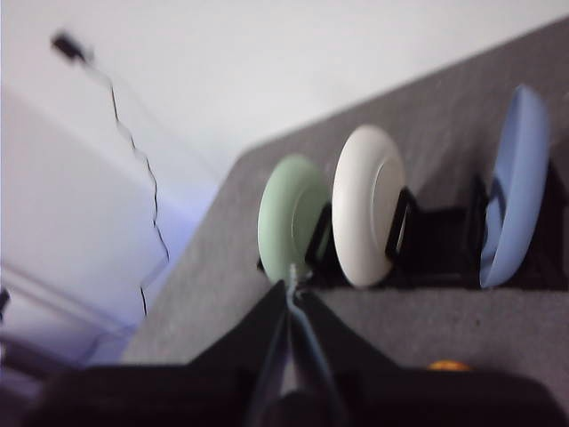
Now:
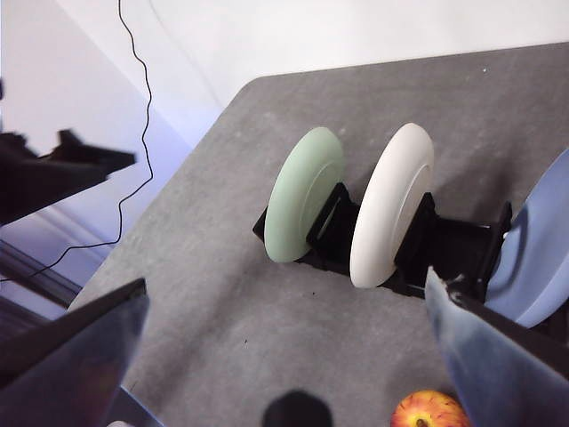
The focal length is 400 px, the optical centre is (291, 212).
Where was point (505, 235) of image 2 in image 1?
[487, 208]
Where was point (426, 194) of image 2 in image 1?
[403, 189]
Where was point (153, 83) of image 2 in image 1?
[156, 172]
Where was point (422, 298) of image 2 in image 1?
[427, 286]
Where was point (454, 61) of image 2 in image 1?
[412, 85]
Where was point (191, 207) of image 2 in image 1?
[204, 270]
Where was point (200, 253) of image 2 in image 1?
[217, 307]
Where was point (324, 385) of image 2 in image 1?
hidden
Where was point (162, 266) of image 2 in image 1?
[183, 329]
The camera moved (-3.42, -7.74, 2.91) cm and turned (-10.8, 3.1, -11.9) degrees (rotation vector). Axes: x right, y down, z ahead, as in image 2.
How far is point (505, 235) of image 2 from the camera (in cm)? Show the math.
Same point in image 1: (487, 208)
Lens distortion: small
Without the rotation = (487, 208) rotated by (10.8, -3.1, 11.9) degrees = (467, 171)
Shift in y = 171 - 235 = -64 px
Pixels from centre = 171 - 212 = -41 px
Depth = (focal length · move down - pixels from centre · move ahead) / shift = (400 · (-7.74) - (-41) · 2.91) / (-64) = (-3096 - (-119.31)) / (-64) = -2976.69 / (-64) = 46.5 cm
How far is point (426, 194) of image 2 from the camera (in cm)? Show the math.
Same point in image 1: (403, 189)
Lens distortion: small
Without the rotation = (403, 189) rotated by (10.8, -3.1, 11.9) degrees = (393, 135)
Shift in y = 135 - 194 = -59 px
Pixels from centre = 135 - 212 = -77 px
Depth = (focal length · move down - pixels from centre · move ahead) / shift = (400 · (-7.74) - (-77) · 2.91) / (-59) = (-3096 - (-224.07)) / (-59) = -2871.93 / (-59) = 48.7 cm
